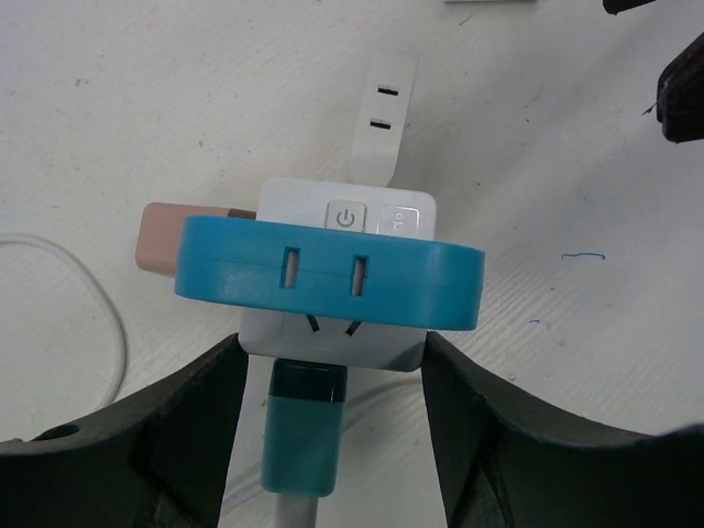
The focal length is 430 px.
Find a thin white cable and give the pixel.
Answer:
[112, 314]

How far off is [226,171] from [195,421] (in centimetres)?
14.8

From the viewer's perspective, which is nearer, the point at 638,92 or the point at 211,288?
the point at 211,288

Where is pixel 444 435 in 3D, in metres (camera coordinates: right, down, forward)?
(0.022, 0.043, 0.109)

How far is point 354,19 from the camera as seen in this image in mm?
232

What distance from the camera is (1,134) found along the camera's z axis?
21.2cm

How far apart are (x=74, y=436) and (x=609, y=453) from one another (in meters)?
0.079

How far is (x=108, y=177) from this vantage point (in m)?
0.213

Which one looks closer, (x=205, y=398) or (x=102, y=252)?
(x=205, y=398)

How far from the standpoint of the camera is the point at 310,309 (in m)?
0.097

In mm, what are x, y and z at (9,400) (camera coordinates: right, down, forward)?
(-163, 62, 197)

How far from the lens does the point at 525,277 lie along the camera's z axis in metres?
0.221

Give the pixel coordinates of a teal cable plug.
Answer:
[303, 433]

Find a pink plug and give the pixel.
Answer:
(158, 235)

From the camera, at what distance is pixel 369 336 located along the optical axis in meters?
0.133

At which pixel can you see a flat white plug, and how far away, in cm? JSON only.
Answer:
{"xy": [385, 117], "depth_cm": 14.8}

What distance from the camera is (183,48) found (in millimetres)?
223

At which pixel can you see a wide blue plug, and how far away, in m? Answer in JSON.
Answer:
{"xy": [330, 270], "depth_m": 0.097}

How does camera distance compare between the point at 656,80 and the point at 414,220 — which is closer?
the point at 414,220

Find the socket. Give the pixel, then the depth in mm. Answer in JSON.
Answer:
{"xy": [294, 200], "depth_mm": 139}

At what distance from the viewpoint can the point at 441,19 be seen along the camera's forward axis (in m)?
0.235

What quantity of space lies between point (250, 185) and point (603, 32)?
21.6 centimetres
